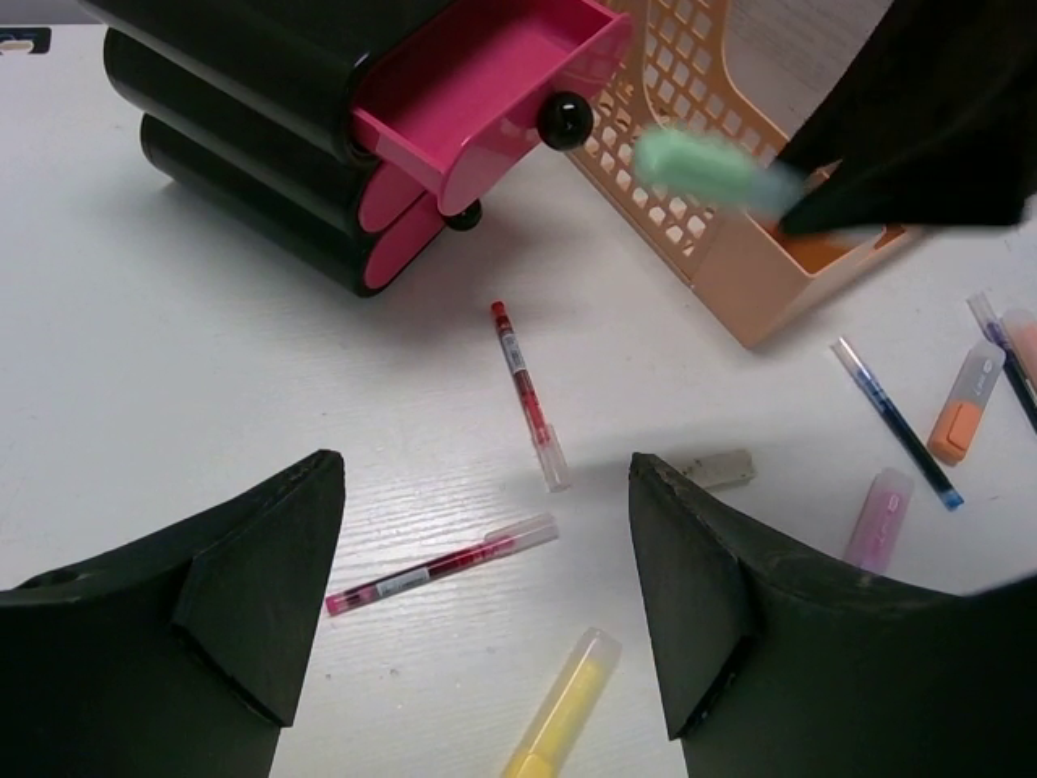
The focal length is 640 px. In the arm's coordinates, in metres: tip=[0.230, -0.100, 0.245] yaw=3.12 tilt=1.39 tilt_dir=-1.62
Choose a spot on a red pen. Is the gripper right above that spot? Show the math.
Red pen: pixel (548, 453)
Going straight down, the gripper lands at: (432, 629)
Gap right in the image ~ 0.068 m
Gap up in the image ~ 0.109 m
Image right, in the arm's axes = (cos(yaw), sin(yaw)) = (cos(3.12), sin(3.12)) = (-1.000, 0.022)
Image up, in the arm's axes = (-sin(yaw), cos(yaw)) = (-0.022, -1.000)
Move = gap right * image right + gap up * image up = 0.068 * (-1.000, 0.022) + 0.109 * (-0.022, -1.000) = (-0.070, -0.108) m
Target = tip + move = (0.230, -0.100) + (-0.070, -0.108) = (0.160, -0.208) m
Length of the move = sqrt((-0.070)**2 + (-0.108)**2) = 0.129 m
Lined up (within 0.02 m)? 0.129 >= 0.02, so no
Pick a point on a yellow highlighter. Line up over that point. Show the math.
Yellow highlighter: pixel (563, 713)
Going straight down, the gripper lands at: (432, 629)
Gap right in the image ~ 0.071 m
Gap up in the image ~ -0.042 m
Image right, in the arm's axes = (cos(yaw), sin(yaw)) = (cos(3.12), sin(3.12)) = (-1.000, 0.022)
Image up, in the arm's axes = (-sin(yaw), cos(yaw)) = (-0.022, -1.000)
Move = gap right * image right + gap up * image up = 0.071 * (-1.000, 0.022) + (-0.042) * (-0.022, -1.000) = (-0.070, 0.044) m
Target = tip + move = (0.230, -0.100) + (-0.070, 0.044) = (0.160, -0.056) m
Length of the move = sqrt((-0.070)**2 + 0.044**2) = 0.083 m
Lined up before the move (within 0.02 m)? 0.083 >= 0.02, so no
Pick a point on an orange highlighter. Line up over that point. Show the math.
Orange highlighter: pixel (956, 428)
Going straight down, the gripper lands at: (432, 629)
Gap right in the image ~ 0.361 m
Gap up in the image ~ 0.140 m
Image right, in the arm's axes = (cos(yaw), sin(yaw)) = (cos(3.12), sin(3.12)) = (-1.000, 0.022)
Image up, in the arm's axes = (-sin(yaw), cos(yaw)) = (-0.022, -1.000)
Move = gap right * image right + gap up * image up = 0.361 * (-1.000, 0.022) + 0.140 * (-0.022, -1.000) = (-0.364, -0.132) m
Target = tip + move = (0.230, -0.100) + (-0.364, -0.132) = (-0.134, -0.232) m
Length of the move = sqrt((-0.364)**2 + (-0.132)**2) = 0.387 m
Lined up before the move (within 0.02 m)? 0.387 >= 0.02, so no
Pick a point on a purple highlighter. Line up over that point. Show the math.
Purple highlighter: pixel (880, 519)
Going straight down, the gripper lands at: (432, 629)
Gap right in the image ~ 0.285 m
Gap up in the image ~ 0.072 m
Image right, in the arm's axes = (cos(yaw), sin(yaw)) = (cos(3.12), sin(3.12)) = (-1.000, 0.022)
Image up, in the arm's axes = (-sin(yaw), cos(yaw)) = (-0.022, -1.000)
Move = gap right * image right + gap up * image up = 0.285 * (-1.000, 0.022) + 0.072 * (-0.022, -1.000) = (-0.287, -0.066) m
Target = tip + move = (0.230, -0.100) + (-0.287, -0.066) = (-0.057, -0.166) m
Length of the move = sqrt((-0.287)**2 + (-0.066)**2) = 0.294 m
Lined up before the move (within 0.02 m)? 0.294 >= 0.02, so no
